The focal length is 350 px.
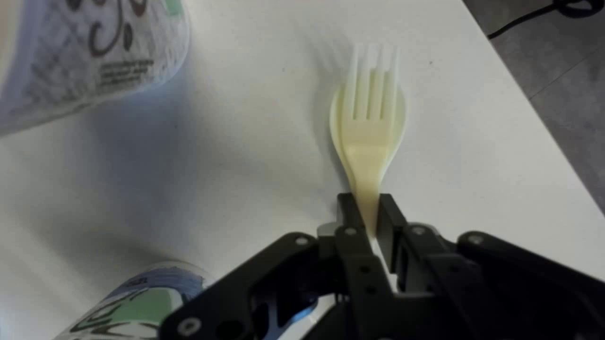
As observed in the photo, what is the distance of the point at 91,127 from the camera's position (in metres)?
0.174

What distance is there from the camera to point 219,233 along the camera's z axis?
188 mm

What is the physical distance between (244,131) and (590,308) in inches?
5.68

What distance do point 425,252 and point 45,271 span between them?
20.5cm

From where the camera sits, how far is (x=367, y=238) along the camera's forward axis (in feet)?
0.407

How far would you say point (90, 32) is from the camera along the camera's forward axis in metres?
0.075

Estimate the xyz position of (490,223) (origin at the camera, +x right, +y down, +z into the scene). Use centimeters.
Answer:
(9.8, 2.7, 18.4)

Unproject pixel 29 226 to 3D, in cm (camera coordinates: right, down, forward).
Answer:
(-14.9, 3.0, 18.8)

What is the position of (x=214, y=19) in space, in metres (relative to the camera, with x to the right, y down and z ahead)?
(-0.041, -0.070, 0.159)

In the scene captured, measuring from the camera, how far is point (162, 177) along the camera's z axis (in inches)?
7.10

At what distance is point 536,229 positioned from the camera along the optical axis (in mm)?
184

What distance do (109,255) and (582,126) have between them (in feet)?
4.161

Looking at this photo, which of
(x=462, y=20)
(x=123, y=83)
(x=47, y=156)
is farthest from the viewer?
(x=47, y=156)

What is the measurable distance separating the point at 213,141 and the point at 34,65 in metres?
0.113

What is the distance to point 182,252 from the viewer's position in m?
0.191

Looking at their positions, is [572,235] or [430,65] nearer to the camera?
[430,65]

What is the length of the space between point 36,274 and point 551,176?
0.283 m

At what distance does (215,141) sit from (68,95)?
94mm

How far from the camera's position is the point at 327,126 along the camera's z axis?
0.564ft

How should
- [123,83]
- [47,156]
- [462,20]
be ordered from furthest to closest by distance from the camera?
[47,156]
[462,20]
[123,83]

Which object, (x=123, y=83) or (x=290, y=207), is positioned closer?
(x=123, y=83)

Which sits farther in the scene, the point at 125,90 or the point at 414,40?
the point at 414,40

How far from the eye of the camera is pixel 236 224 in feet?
0.611
